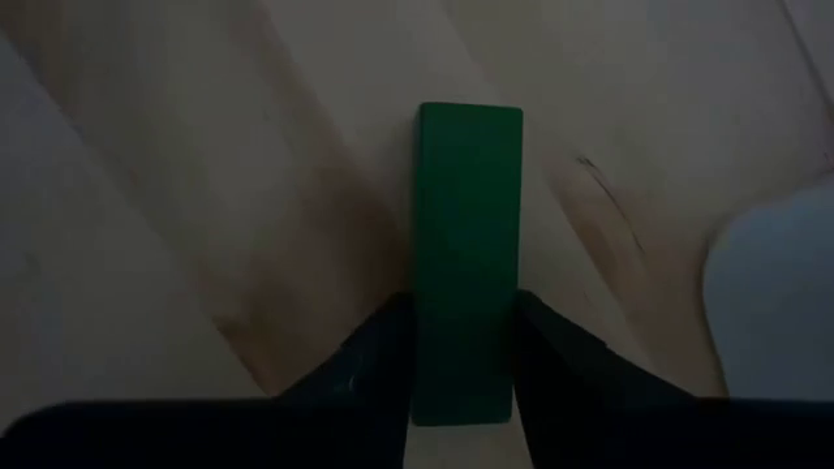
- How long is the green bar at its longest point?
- about 2.8 in
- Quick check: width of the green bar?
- about 0.9 in
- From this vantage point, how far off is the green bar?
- about 3.6 in
